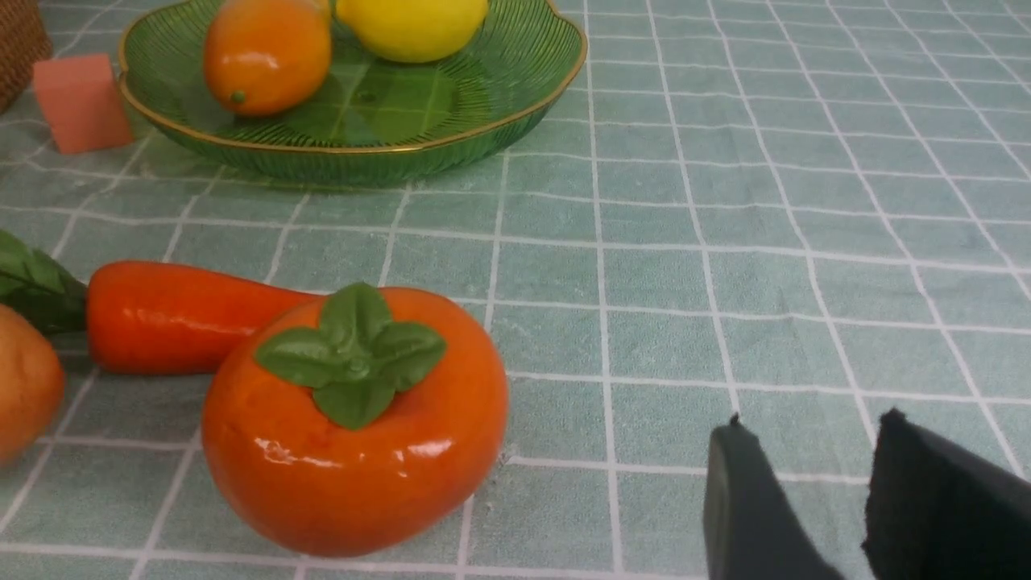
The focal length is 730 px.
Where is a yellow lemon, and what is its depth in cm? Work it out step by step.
Position in the image: (413, 31)
Opposite edges: (353, 31), (476, 31)
Size in the image = 476 - 353 = 123 px
Actual size: about 7.5 cm
Depth = focal length * actual size / size in the image = 730 * 7.5 / 123 = 44.5 cm
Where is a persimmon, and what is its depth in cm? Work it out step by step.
Position in the image: (356, 413)
Opposite edges: (228, 504), (488, 334)
Size in the image = sqrt((488 - 228)^2 + (504 - 334)^2) = 311 px
Actual size: about 8.9 cm
Depth = focal length * actual size / size in the image = 730 * 8.9 / 311 = 20.9 cm
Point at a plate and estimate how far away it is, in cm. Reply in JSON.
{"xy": [399, 122], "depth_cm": 41.4}
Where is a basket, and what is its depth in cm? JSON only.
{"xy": [26, 47], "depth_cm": 43.1}
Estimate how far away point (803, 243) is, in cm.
35.1
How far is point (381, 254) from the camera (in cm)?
33.2
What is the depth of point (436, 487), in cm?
19.9
